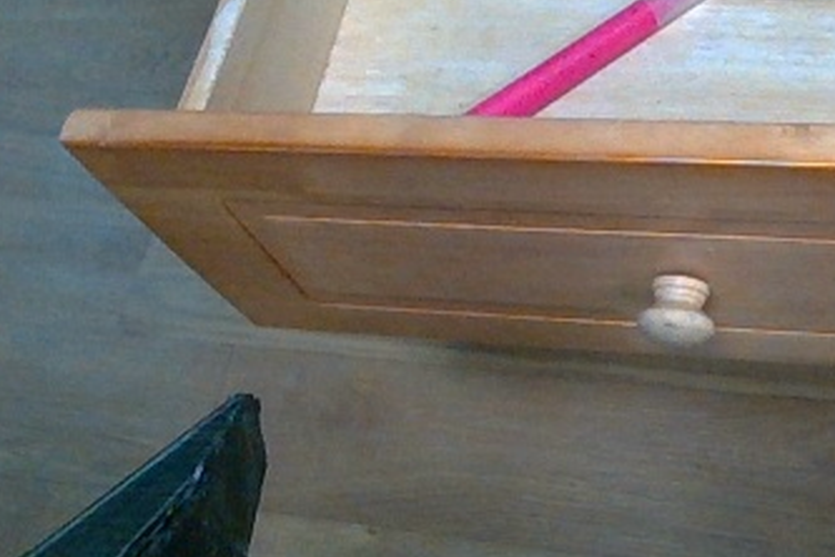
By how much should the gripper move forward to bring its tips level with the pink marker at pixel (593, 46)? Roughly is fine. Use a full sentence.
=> Looking down the gripper's axis, the fingertips are behind the pink marker at pixel (593, 46) by 30 cm.
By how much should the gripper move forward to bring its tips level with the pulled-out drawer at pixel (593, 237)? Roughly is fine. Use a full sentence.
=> Looking down the gripper's axis, the fingertips are behind the pulled-out drawer at pixel (593, 237) by 18 cm.
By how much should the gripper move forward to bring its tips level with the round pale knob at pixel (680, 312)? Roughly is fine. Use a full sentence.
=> Looking down the gripper's axis, the fingertips are behind the round pale knob at pixel (680, 312) by 17 cm.
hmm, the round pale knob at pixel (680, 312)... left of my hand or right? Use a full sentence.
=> To center on the round pale knob at pixel (680, 312), the arm must translate right.
